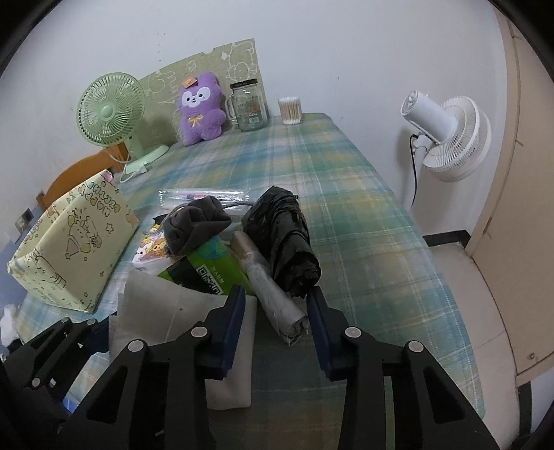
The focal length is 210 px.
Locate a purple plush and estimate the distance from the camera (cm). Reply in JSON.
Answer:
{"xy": [201, 107], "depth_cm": 47.7}

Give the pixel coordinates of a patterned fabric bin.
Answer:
(76, 256)

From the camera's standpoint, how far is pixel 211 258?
5.62 inches

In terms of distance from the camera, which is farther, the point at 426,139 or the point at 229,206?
the point at 426,139

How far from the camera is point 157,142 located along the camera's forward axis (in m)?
0.627

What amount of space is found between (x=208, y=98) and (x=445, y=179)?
27.23 inches

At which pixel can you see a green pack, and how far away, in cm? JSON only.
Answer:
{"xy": [211, 267], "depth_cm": 13.9}

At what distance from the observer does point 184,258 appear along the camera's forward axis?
143 millimetres

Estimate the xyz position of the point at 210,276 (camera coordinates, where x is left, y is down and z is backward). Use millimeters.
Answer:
(43, 25, -136)

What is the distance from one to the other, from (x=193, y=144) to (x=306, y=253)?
0.569 meters

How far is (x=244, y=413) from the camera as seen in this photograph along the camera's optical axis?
0.092 meters

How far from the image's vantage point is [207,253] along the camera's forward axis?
0.475 ft

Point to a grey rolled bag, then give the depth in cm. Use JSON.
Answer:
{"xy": [274, 298], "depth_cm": 11.3}

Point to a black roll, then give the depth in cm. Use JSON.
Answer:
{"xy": [284, 235], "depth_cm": 12.7}

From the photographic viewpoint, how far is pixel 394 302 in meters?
0.126

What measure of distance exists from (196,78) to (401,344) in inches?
28.55

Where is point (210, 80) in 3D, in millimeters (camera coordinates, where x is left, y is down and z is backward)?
(186, -454, -469)

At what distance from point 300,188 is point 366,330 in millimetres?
179

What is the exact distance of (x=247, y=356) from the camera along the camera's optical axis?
10.4 centimetres

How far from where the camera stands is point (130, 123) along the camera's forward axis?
1.363 ft

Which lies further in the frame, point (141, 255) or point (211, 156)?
point (211, 156)
